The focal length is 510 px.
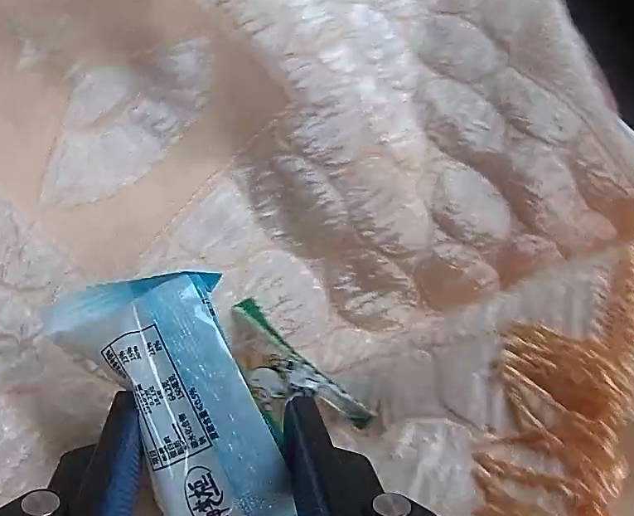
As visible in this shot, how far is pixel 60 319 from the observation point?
11.7 centimetres

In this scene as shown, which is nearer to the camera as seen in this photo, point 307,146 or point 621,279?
point 621,279

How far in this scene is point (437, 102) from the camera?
7.77 inches

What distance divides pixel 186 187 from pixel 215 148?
0.057 feet

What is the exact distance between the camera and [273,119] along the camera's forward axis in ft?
0.572

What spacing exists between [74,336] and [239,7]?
12.2 cm

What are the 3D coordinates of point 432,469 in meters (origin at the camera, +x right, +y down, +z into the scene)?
(0.032, 0.053, 0.122)

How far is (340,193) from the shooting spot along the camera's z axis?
7.38 inches

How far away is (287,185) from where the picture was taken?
0.183m

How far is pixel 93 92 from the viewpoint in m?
0.158

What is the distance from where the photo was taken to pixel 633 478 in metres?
0.096

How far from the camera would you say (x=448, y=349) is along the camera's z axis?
143 mm

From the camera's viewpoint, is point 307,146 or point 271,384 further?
point 307,146

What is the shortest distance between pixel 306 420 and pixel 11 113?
138mm

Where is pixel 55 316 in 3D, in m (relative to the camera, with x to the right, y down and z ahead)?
(-0.066, 0.015, 0.117)

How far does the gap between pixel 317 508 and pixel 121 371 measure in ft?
0.194

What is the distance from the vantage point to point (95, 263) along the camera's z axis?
0.160 metres

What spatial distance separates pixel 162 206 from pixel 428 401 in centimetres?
11.0

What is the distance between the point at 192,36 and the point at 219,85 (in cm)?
2.0

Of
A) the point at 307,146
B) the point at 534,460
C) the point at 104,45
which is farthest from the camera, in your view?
the point at 307,146

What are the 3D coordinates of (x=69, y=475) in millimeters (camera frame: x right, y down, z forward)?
(-45, 41, 81)

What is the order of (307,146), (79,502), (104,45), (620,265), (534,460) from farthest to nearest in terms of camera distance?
(307,146)
(104,45)
(620,265)
(534,460)
(79,502)

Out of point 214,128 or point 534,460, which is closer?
point 534,460
